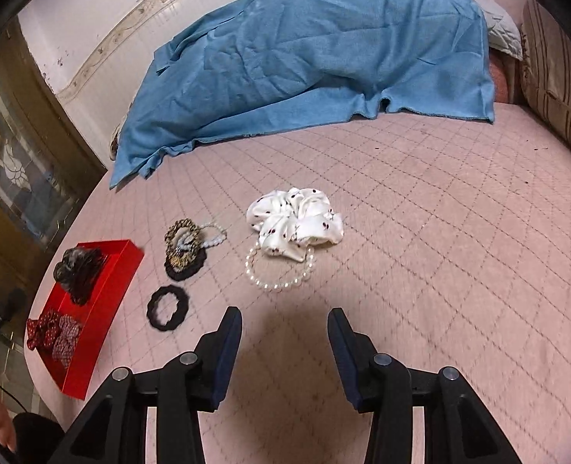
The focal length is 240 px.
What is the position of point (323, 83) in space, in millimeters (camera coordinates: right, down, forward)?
(73, -287, 390)

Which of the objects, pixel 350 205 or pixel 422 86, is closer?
pixel 350 205

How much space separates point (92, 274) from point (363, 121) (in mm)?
518

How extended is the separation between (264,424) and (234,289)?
0.411ft

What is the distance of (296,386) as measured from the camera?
14.2 centimetres

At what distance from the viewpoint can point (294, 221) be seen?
18.9cm

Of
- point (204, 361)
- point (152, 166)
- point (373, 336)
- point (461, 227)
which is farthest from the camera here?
point (152, 166)

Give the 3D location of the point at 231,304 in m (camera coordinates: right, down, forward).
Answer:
(-0.049, 0.066, 0.206)

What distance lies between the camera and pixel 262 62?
1.224ft

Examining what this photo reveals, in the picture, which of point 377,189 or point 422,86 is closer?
point 377,189

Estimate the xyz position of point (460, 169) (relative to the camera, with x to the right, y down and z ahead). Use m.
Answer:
(0.206, -0.079, 0.220)

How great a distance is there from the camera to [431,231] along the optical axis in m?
0.189

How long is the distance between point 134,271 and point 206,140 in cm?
33.3

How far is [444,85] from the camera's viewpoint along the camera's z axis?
0.996 feet

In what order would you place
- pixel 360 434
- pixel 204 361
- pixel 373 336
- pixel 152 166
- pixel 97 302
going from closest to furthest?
1. pixel 204 361
2. pixel 360 434
3. pixel 373 336
4. pixel 97 302
5. pixel 152 166

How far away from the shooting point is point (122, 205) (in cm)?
46.2

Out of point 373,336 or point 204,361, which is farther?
point 373,336

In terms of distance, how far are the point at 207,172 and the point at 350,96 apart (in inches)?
11.95

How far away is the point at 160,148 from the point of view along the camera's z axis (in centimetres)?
53.6

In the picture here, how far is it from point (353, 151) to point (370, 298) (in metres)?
0.208

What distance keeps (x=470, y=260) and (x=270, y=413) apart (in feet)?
0.652

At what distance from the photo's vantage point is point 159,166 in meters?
0.528

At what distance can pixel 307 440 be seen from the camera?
11.1 centimetres
